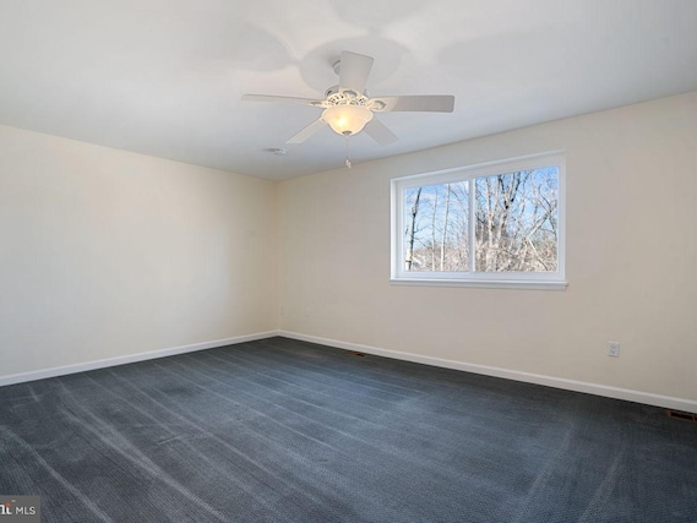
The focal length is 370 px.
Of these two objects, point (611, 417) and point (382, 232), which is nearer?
point (611, 417)

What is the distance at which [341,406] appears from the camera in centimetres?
288

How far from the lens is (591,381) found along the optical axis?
3.10 m

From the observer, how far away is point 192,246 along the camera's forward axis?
4730 millimetres

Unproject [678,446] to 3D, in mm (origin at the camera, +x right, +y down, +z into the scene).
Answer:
(1961, 1101, 2211)

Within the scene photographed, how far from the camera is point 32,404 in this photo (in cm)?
290

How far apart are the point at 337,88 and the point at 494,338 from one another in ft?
8.97

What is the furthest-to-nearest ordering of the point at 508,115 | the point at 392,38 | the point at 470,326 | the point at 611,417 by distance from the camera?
1. the point at 470,326
2. the point at 508,115
3. the point at 611,417
4. the point at 392,38

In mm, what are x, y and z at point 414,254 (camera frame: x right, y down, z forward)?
(782, -87, 4396)

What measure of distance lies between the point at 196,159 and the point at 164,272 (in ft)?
4.66

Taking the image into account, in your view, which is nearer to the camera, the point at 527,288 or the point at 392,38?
the point at 392,38

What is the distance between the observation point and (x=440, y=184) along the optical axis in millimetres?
4174

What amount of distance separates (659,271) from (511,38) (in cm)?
210

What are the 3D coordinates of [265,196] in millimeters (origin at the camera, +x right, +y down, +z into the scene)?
(-1260, -980, 5591)

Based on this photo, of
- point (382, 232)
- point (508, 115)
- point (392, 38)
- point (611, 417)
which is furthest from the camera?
point (382, 232)

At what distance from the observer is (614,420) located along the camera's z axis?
2.57 meters

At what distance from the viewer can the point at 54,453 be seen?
2147mm

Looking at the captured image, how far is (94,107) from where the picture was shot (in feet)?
9.66

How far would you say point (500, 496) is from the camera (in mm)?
1770

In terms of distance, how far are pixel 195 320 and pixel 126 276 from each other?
99 centimetres

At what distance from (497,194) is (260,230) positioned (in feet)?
11.0

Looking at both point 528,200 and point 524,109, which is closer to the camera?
point 524,109

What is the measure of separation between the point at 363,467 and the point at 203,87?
8.74 feet
